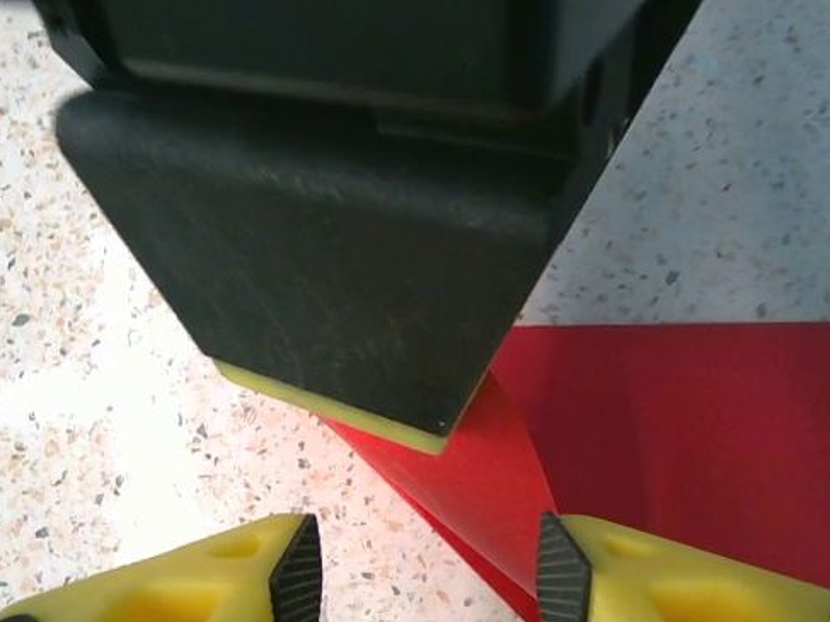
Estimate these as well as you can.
how far left-right is the red paper at (795,450) relative to the hand
Give it in centimeters. right by 9.7
How much does the wrist need to advance for the fingertips to be even with the red paper at (795,450) (centimeters)? Digits only. 7.1
